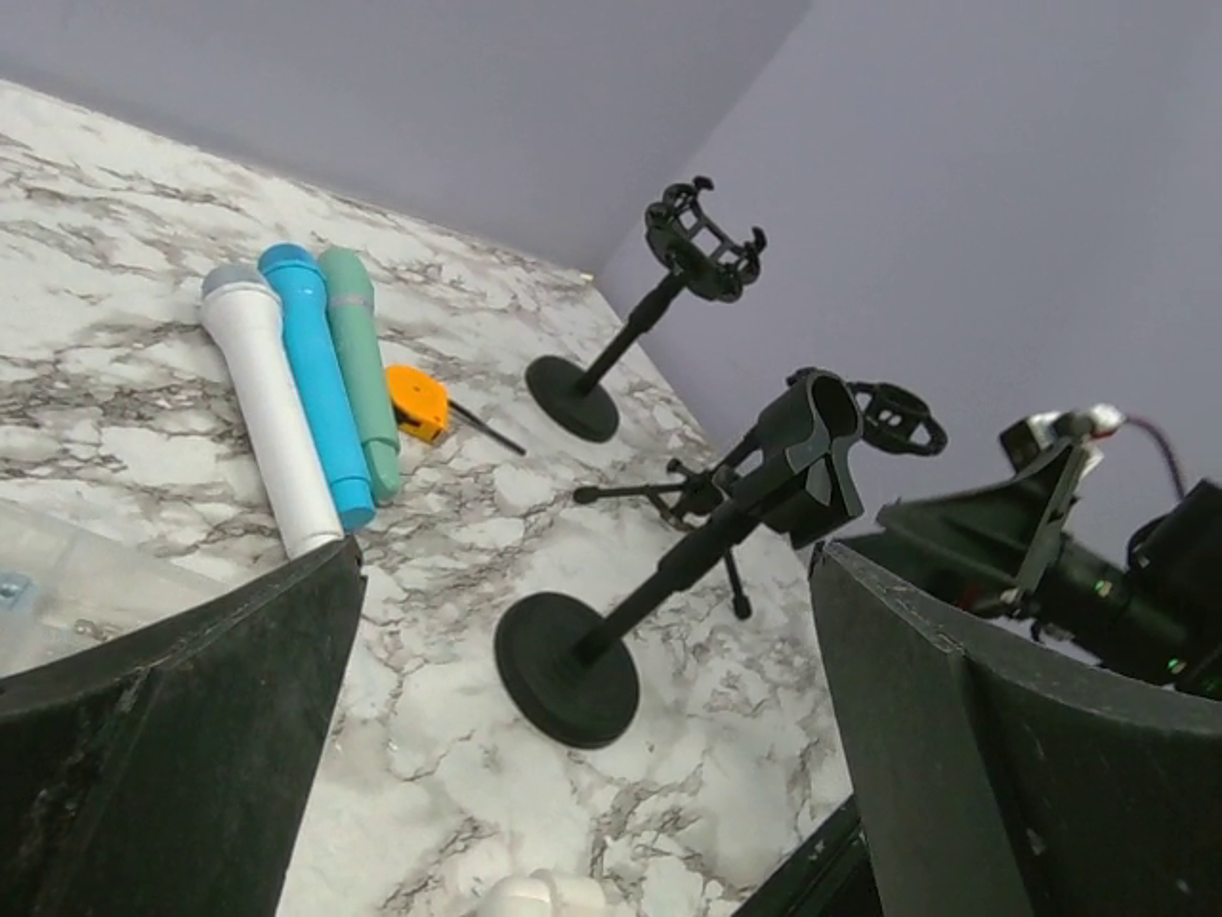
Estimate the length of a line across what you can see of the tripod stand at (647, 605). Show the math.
Actual span ≈ 24.2 cm
Edge pixels: (520, 706), (849, 448)
Span in the image = √((849 − 520)² + (706 − 448)²) = 418 px
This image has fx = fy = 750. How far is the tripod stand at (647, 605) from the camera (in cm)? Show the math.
Distance from the camera = focal length × actual span / span in the image = 750 × 24.2 / 418 = 43.4 cm
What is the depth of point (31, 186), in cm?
47.6
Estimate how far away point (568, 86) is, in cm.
81.2
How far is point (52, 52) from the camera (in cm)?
54.1
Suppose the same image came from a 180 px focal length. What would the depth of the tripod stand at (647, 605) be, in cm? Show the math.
Distance from the camera = focal length × actual span / span in the image = 180 × 24.2 / 418 = 10.4 cm
